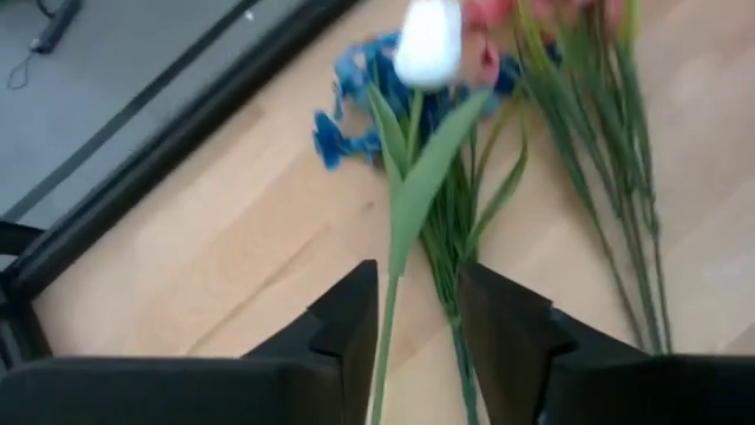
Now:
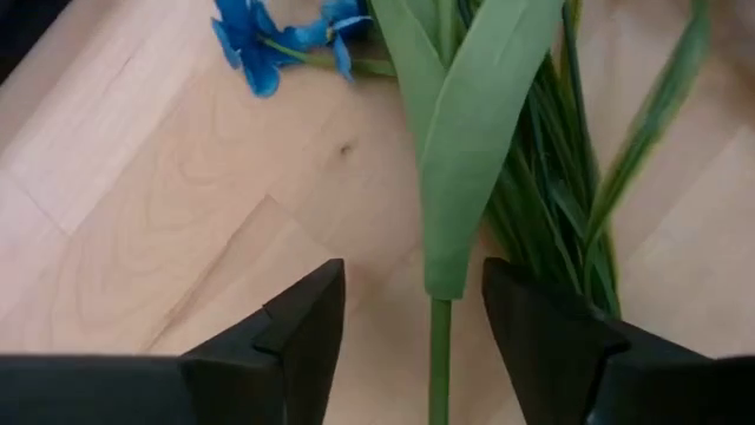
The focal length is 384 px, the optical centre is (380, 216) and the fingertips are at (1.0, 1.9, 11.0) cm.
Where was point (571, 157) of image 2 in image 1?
[467, 224]
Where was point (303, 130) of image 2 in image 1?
[349, 191]
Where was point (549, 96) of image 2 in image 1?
[462, 194]
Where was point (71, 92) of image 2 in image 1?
[234, 155]
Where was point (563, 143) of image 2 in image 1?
[463, 215]
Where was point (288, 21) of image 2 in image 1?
[348, 135]
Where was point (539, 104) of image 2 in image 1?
[456, 198]
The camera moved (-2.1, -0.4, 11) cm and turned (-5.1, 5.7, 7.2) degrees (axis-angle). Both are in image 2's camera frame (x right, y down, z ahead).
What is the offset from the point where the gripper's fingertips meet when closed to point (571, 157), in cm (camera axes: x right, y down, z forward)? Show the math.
In image 1: (467, 224)
Lens distortion: small
With the camera's turn undone = (467, 224) rotated by (5.1, -5.7, -7.2) degrees = (426, 182)
Shift in x = 426 - 571 = -145 px
Pixels from centre = 426 - 380 = 46 px
Depth = (focal length * move right - pixels from centre * move ahead) / shift = (384 * (-2.1) - 46 * 11) / (-145) = (-806.4 - 506) / (-145) = -1312.4 / (-145) = 9.1 cm
Right of the camera = (x - centre x) * depth / focal length = (571 - 380) * 9.1 / 384 = 4.5 cm
Down from the camera = (y - centre y) * depth / focal length = (157 - 216) * 9.1 / 384 = -1.4 cm
Offset = (right, down, depth) - fingertips = (4.5, -1.4, 9.1) - (1.0, 1.9, 11.0) = (3.5, -3.3, -1.9) cm
Would the fingertips close on that exact spot? no
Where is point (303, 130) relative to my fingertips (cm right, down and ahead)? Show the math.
In image 1: (349, 191)
Lens distortion: small
With the camera's turn undone = (349, 191) rotated by (5.1, -5.7, -7.2) degrees = (305, 163)
Shift in y = 163 - 130 = 33 px
Pixels from centre = 163 - 216 = -53 px
Depth = (focal length * move down - pixels from centre * move ahead) / shift = (384 * (-0.4) - (-53) * 11) / 33 = (-153.6 - (-583)) / 33 = 429.4 / 33 = 13.0 cm
Right of the camera = (x - centre x) * depth / focal length = (303 - 380) * 13.0 / 384 = -2.6 cm
Down from the camera = (y - centre y) * depth / focal length = (130 - 216) * 13.0 / 384 = -2.9 cm
Offset = (right, down, depth) - fingertips = (-2.6, -2.9, 13.0) - (1.0, 1.9, 11.0) = (-3.6, -4.8, 2.0) cm
Would the fingertips close on that exact spot? no
